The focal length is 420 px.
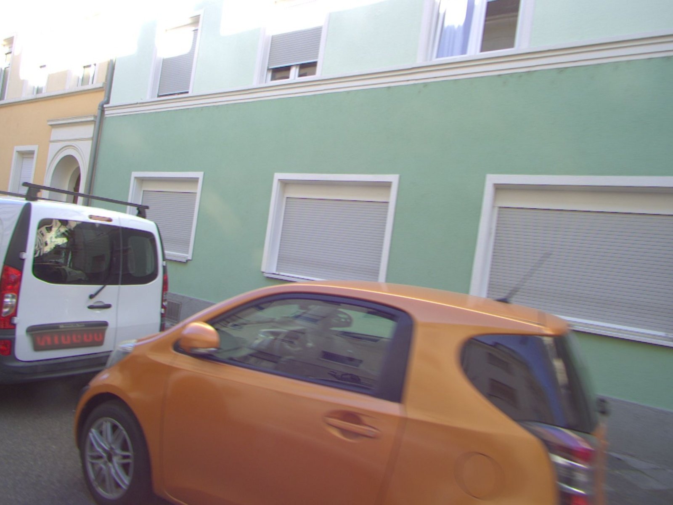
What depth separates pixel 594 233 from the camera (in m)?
4.96

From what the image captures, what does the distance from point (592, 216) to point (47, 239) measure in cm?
560

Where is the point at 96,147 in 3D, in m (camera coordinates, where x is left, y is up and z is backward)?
(5.64, 2.37, -9.45)

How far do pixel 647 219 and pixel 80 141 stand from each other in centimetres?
1104

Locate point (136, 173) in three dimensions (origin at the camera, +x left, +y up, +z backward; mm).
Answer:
(4282, 1622, -8677)

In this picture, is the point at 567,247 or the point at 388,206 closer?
the point at 567,247

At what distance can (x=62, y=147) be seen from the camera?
33.3 ft

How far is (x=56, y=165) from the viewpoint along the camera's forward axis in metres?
10.3

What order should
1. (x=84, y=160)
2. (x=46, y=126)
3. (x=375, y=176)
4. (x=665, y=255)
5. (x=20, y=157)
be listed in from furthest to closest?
(x=20, y=157)
(x=46, y=126)
(x=84, y=160)
(x=375, y=176)
(x=665, y=255)

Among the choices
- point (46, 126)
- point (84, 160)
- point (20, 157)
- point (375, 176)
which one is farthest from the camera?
point (20, 157)

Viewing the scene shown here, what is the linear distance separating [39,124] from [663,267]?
13.6 m

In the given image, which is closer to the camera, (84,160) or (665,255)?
(665,255)

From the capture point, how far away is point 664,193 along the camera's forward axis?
15.2ft

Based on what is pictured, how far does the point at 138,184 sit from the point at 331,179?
4.90m

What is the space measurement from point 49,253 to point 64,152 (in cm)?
850

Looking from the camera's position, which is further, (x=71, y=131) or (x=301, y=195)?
(x=71, y=131)

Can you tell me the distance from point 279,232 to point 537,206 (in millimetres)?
3860

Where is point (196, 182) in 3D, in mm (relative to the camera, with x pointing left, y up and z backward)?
(2786, 1320, -8093)

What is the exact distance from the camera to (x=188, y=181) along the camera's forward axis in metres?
8.14

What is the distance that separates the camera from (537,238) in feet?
17.2

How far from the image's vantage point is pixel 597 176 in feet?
15.9

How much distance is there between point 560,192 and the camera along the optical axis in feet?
16.9

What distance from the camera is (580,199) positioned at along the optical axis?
16.6 feet
